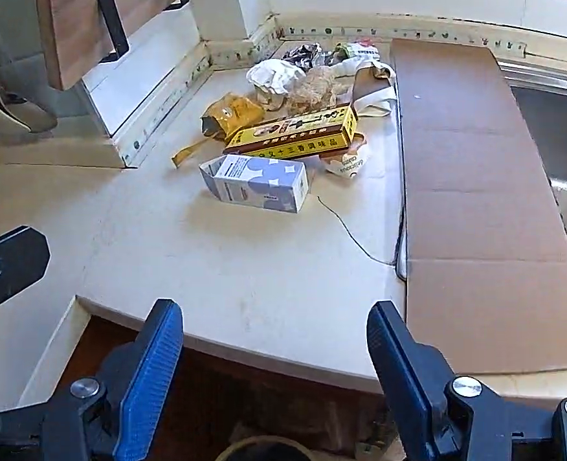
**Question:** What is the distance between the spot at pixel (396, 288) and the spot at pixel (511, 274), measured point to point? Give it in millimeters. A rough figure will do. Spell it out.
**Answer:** one hundred twenty millimetres

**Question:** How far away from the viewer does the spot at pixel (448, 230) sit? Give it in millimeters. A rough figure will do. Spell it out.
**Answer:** three hundred ninety-two millimetres

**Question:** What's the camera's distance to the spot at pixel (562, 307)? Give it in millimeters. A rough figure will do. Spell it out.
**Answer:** three hundred seventeen millimetres

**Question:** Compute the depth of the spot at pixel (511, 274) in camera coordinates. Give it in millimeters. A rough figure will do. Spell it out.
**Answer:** three hundred forty-nine millimetres

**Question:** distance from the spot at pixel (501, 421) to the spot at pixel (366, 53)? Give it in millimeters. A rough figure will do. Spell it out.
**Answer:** six hundred sixty-nine millimetres

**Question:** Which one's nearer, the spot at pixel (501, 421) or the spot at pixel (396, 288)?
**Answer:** the spot at pixel (501, 421)

